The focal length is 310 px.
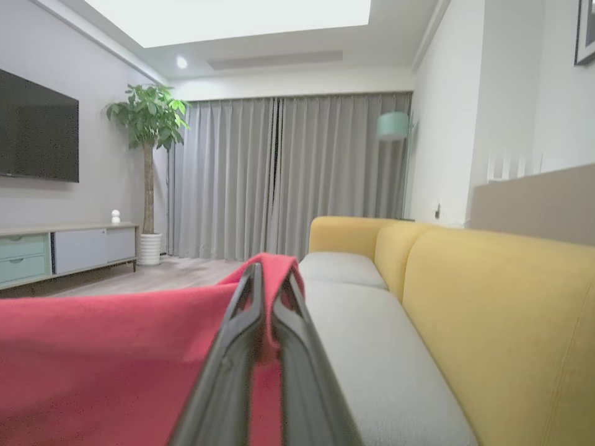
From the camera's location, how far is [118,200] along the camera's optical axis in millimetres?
3117

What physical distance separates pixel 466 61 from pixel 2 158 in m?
2.995

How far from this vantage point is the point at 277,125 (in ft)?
12.423

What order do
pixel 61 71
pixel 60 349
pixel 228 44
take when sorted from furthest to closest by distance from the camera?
1. pixel 228 44
2. pixel 61 71
3. pixel 60 349

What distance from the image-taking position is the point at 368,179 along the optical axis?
3629 mm

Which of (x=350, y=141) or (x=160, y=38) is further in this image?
(x=350, y=141)

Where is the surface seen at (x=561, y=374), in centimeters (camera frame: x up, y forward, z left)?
(-21.7, 44.5, -37.8)

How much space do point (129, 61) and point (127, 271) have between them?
2.232 metres

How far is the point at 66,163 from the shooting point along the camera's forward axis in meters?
2.381

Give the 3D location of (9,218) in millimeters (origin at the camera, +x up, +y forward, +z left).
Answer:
(46, 1993, 2111)

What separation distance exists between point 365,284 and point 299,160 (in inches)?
94.43

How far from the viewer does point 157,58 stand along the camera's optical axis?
3.438 meters

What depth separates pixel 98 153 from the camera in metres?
2.851

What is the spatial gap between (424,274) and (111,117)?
127.98 inches

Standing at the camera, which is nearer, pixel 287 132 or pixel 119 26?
pixel 119 26

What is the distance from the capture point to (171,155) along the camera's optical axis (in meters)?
3.983

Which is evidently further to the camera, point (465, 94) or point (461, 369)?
point (465, 94)

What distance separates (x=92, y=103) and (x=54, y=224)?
47.77 inches

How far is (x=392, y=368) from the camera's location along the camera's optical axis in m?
0.716

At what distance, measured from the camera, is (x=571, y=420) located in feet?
1.414

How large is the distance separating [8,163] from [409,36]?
3.440 meters

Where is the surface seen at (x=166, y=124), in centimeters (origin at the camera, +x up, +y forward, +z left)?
(103.7, 314.3, 137.1)

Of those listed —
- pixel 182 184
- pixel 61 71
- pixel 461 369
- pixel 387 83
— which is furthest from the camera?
pixel 182 184
